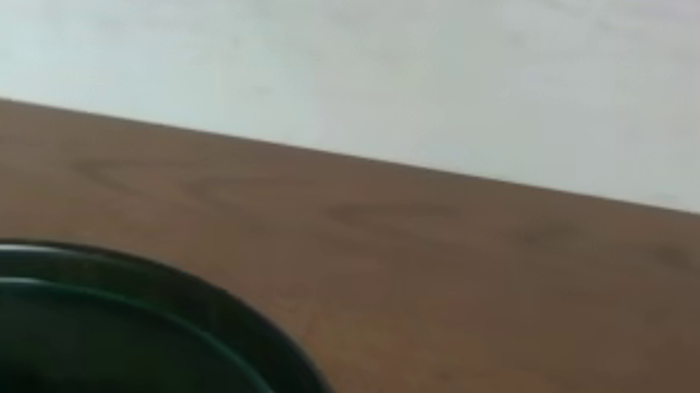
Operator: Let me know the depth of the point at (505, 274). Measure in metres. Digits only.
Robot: 0.468
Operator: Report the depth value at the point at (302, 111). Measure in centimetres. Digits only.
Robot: 60.9
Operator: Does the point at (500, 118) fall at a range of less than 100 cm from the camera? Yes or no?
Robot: yes
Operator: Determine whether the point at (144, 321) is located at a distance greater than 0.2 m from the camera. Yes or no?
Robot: yes
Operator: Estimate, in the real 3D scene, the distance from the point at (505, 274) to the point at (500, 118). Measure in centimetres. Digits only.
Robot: 14.7
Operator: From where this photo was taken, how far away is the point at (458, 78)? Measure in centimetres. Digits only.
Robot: 56.8
